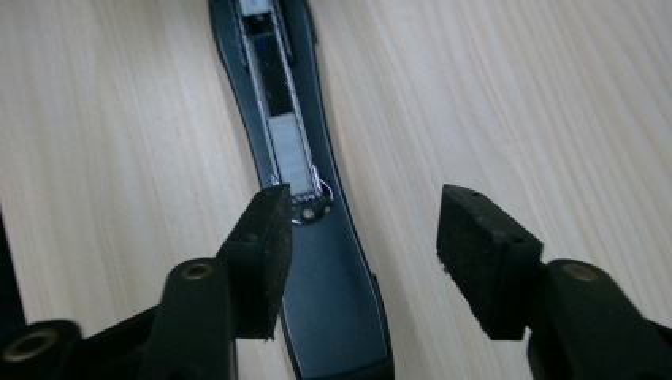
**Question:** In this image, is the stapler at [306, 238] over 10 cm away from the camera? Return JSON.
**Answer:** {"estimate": true}

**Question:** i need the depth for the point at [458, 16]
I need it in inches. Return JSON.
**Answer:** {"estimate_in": 7.7}

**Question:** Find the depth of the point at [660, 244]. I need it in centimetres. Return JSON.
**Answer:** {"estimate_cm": 18.6}

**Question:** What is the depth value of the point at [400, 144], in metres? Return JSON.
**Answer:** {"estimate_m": 0.187}

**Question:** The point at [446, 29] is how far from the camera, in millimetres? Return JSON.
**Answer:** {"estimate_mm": 194}

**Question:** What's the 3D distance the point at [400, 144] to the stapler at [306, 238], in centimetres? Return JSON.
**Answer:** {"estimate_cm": 7.2}

